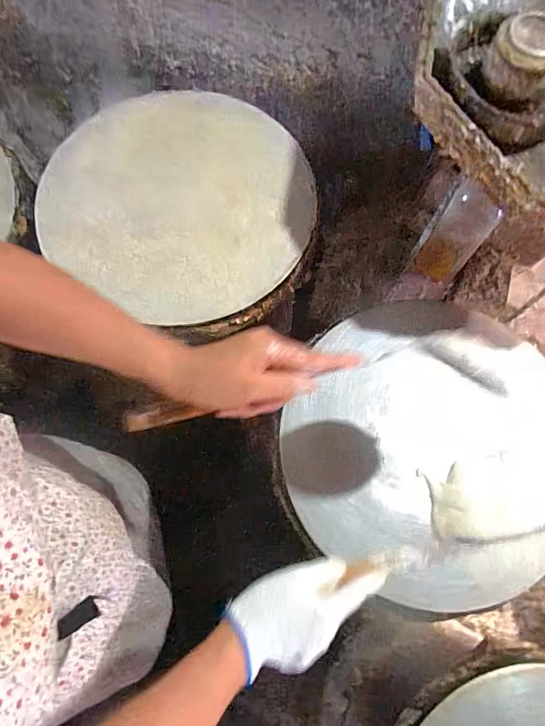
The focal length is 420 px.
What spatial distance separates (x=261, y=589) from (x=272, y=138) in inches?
23.35

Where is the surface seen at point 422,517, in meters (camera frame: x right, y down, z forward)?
(0.177, 0.184, 0.475)

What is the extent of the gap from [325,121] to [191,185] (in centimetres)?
32.1

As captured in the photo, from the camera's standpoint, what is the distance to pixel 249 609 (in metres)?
0.387

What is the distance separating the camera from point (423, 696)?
436 mm

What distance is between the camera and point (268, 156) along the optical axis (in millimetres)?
627

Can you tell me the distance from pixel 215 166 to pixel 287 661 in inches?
24.73

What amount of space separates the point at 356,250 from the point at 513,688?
0.731 meters

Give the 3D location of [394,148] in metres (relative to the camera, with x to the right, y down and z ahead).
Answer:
(0.221, -0.380, 0.779)

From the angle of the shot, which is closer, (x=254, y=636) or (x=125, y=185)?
(x=254, y=636)

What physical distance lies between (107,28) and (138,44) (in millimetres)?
52

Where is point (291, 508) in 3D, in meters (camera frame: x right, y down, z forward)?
(0.024, 0.181, 0.503)

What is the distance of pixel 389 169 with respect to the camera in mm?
798

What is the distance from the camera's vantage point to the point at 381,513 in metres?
0.484

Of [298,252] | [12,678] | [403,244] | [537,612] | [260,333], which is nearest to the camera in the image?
[12,678]

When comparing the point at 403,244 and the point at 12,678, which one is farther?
the point at 403,244

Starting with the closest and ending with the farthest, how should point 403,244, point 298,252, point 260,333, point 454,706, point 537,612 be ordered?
point 260,333, point 454,706, point 298,252, point 403,244, point 537,612

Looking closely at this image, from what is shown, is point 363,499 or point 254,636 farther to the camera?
point 363,499

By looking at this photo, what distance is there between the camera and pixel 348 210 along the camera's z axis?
856mm

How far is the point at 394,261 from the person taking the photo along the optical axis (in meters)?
0.827

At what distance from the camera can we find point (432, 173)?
0.754 metres

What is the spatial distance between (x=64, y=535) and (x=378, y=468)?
355 mm

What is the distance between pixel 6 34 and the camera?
793mm
